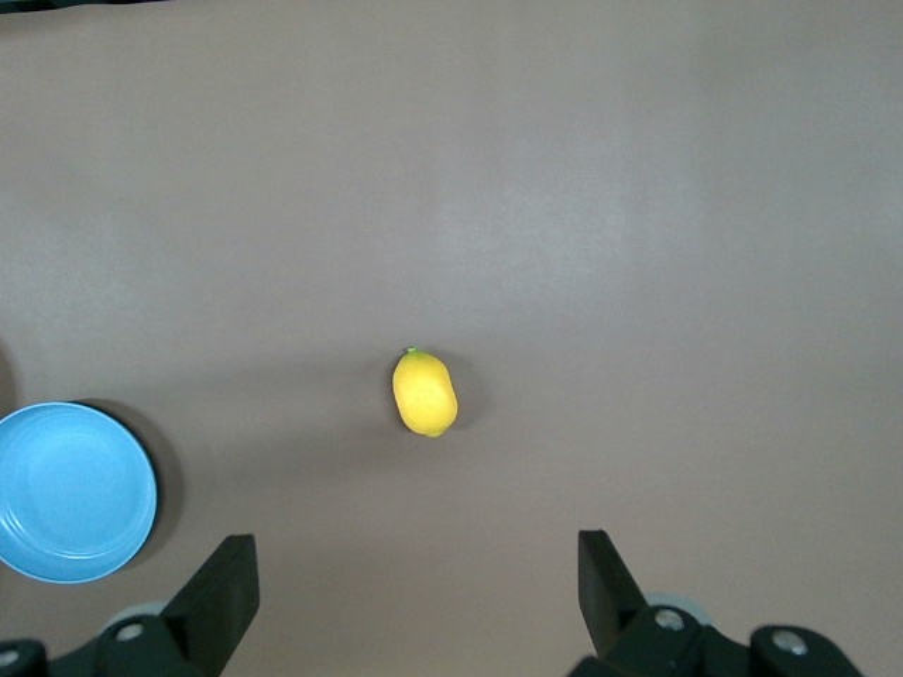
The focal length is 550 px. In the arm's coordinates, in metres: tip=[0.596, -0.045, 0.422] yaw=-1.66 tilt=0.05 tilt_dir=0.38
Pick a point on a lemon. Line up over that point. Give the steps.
Lemon: pixel (421, 381)
Spot straight below the gripper: (448, 369)
Gap right in the image ≈ -0.026 m
Gap up in the image ≈ -0.007 m
Image right, in the arm's axes = (cos(yaw), sin(yaw)) = (cos(-1.66), sin(-1.66)) = (-0.089, -0.996)
Image up, in the arm's axes = (-sin(yaw), cos(yaw)) = (0.996, -0.089)
Move = gap right × image right + gap up × image up = -0.026 × (-0.089, -0.996) + (-0.007) × (0.996, -0.089) = (-0.005, 0.027) m
New position = tip + move = (0.596, -0.045) + (-0.005, 0.027) = (0.591, -0.018) m
Distance to move = √((-0.005)² + 0.027²) = 0.027 m
Already lined up (within 0.02 m)? 0.027 ≥ 0.02, so no
